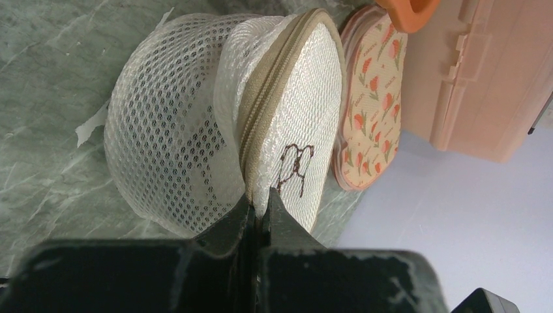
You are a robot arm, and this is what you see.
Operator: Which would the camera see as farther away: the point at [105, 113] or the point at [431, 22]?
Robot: The point at [431, 22].
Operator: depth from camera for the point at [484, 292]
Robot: Approximately 186 mm.
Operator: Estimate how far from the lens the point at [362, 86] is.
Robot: Approximately 394 mm.
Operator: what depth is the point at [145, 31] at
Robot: Approximately 188 mm.
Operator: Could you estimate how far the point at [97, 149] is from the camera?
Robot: Approximately 198 mm.
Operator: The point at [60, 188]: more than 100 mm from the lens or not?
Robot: Yes.
